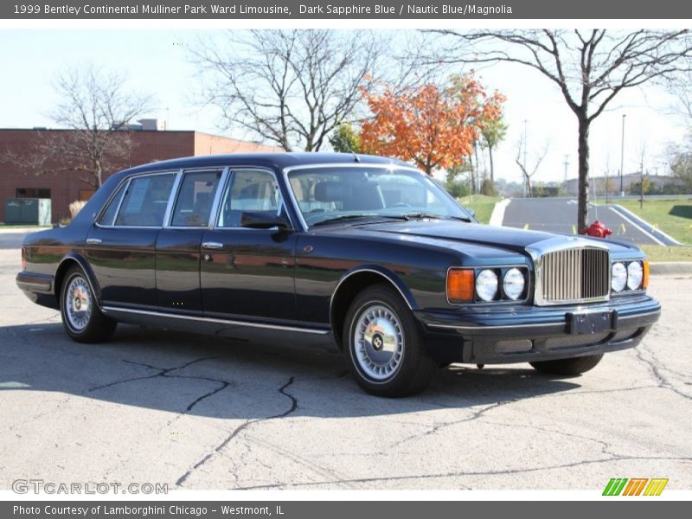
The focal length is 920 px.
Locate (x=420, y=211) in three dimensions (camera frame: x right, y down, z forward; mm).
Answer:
(591, -379, 7262)

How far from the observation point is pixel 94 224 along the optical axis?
8.77m

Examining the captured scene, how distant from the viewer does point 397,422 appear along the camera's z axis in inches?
218

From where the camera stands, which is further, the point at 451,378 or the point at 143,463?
the point at 451,378

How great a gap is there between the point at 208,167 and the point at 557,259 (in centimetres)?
315

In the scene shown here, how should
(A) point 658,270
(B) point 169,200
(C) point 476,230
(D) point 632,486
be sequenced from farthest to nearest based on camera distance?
(A) point 658,270 > (B) point 169,200 > (C) point 476,230 > (D) point 632,486

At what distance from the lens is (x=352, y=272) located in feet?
20.5

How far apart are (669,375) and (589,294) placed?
1.33 metres

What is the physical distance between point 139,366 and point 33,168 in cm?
4870

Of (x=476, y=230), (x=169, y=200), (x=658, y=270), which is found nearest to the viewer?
(x=476, y=230)

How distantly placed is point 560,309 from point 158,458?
2.74m

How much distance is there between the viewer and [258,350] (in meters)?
8.25

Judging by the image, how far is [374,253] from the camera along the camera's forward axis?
20.2 feet

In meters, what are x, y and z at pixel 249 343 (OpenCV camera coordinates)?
(-0.91, 0.79, 8.64)

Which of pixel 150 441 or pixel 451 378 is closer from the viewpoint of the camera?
pixel 150 441

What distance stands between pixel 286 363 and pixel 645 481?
3.73 m

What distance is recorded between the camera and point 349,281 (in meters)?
6.37

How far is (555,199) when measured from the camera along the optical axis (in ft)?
209

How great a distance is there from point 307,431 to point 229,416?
2.08 ft

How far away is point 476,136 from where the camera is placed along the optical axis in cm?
2878

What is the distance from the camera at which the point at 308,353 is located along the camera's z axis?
812 cm

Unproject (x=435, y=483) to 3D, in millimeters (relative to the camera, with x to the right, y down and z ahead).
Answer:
(426, 1063, 4375)

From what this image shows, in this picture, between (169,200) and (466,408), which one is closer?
(466,408)
